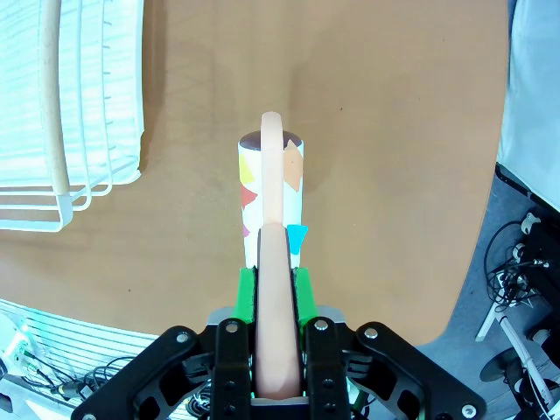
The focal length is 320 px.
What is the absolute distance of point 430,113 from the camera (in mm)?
297

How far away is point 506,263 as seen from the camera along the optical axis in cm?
146.4

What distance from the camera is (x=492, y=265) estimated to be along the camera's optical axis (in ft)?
4.86

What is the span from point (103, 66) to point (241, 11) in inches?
6.39

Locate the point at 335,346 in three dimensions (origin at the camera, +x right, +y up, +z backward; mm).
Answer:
(18, -44, -99)

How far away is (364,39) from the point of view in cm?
27.1

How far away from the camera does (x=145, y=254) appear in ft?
1.24

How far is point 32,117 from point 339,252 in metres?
0.43

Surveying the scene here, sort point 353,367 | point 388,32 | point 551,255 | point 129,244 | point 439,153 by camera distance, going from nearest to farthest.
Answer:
point 353,367
point 388,32
point 439,153
point 129,244
point 551,255

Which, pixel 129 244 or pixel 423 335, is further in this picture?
pixel 423 335

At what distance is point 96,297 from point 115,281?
0.192 ft

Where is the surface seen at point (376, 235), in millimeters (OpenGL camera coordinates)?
(111, -22, -357)

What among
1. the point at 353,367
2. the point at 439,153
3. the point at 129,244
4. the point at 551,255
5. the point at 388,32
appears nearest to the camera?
the point at 353,367

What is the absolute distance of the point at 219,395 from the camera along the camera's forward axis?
0.08 metres

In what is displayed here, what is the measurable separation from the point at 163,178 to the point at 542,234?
1.67 m

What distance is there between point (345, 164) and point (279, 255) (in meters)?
0.20

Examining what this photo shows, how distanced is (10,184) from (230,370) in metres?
0.46

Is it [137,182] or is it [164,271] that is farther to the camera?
[164,271]

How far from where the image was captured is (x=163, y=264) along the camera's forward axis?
0.38 meters

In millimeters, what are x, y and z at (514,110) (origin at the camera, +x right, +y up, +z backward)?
(913, 414, -953)

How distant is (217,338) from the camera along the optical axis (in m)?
0.10

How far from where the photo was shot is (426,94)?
289mm

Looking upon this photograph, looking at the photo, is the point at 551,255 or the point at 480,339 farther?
the point at 480,339
